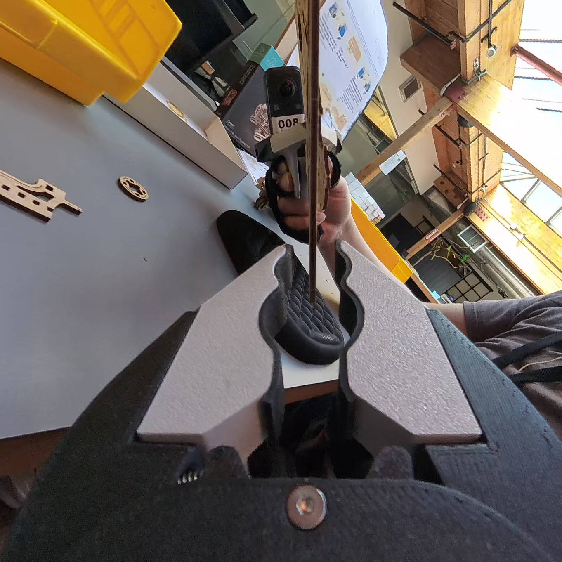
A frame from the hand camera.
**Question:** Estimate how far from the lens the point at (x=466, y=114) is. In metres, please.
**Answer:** 4.644 metres

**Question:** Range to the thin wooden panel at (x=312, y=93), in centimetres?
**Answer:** 13.0 centimetres

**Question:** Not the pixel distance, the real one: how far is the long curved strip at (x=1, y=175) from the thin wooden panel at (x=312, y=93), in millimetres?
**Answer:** 151 millimetres

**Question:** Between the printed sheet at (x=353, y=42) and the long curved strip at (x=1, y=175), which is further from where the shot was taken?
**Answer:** The printed sheet

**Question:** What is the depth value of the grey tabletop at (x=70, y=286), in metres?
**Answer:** 0.162 metres

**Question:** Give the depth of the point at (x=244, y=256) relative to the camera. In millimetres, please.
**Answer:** 304 millimetres

